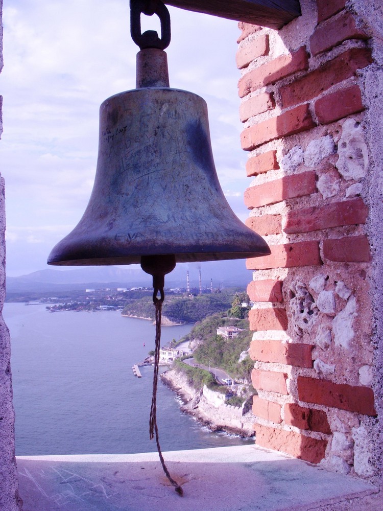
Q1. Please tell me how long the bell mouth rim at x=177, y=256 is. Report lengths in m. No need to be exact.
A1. 0.46 meters

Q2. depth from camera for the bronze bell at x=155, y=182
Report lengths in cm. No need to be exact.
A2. 133 centimeters

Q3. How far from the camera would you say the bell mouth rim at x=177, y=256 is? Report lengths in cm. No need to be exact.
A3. 157 centimeters

